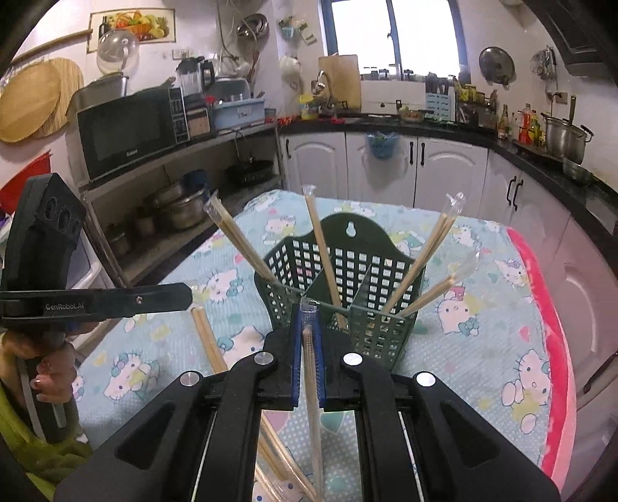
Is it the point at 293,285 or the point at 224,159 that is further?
the point at 224,159

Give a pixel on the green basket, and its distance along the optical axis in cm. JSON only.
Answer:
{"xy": [348, 286], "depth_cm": 29.4}

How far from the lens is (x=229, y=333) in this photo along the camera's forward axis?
12.54 inches

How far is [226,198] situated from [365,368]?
4.134ft

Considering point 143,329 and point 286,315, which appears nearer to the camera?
point 286,315

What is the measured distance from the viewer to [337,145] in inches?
49.19

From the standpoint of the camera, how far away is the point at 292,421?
210 millimetres

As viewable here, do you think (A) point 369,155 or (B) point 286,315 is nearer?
(B) point 286,315

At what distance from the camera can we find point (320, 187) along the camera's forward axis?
1.454 m

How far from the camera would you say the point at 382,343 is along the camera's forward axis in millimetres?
223

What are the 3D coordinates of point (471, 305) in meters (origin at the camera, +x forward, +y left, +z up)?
(0.301, -0.257, -0.082)

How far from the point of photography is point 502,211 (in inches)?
29.42

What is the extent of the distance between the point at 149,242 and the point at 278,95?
131.0cm

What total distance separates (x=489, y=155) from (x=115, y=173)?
1622 mm

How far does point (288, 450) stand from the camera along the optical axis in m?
0.181

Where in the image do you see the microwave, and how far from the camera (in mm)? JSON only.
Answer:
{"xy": [128, 135], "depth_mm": 562}

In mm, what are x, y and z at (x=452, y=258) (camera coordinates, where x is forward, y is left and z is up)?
(397, -280, -9)

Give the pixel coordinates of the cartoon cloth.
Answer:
[502,371]

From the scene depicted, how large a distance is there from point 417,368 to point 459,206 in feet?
0.629

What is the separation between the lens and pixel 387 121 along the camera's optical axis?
1.180 meters
